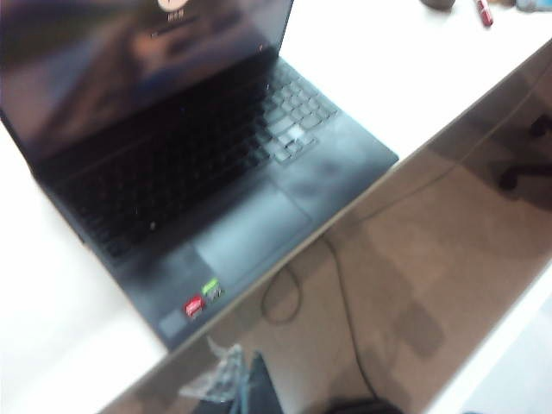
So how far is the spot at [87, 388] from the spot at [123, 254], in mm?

120 mm

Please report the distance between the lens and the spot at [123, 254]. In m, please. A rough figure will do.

0.38 m

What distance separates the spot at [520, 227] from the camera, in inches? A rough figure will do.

58 in

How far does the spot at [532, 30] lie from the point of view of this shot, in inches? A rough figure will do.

29 in

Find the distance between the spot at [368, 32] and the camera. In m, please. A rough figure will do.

0.66 m

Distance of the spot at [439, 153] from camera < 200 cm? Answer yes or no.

Yes

